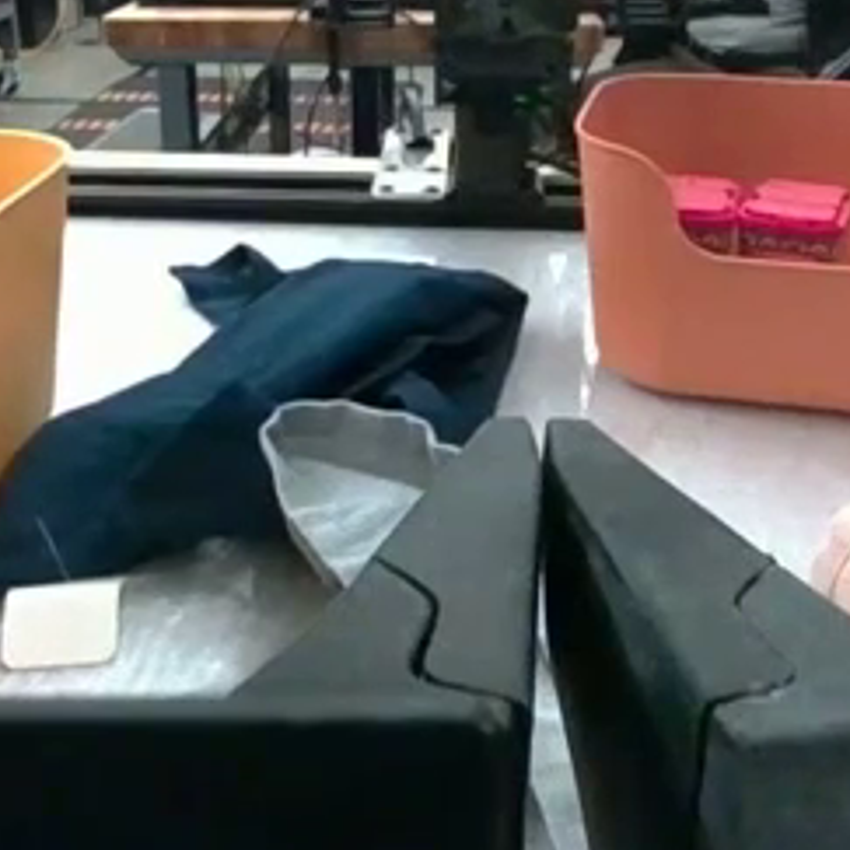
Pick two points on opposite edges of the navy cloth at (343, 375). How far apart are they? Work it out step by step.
Actual span ~ 22.6 cm
Endpoints: (30, 439), (517, 341)
Span in pixels = sqrt((517 - 30)**2 + (439 - 341)**2) = 497 px
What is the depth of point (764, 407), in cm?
51.9
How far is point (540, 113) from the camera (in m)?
0.752
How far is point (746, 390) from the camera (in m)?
0.514
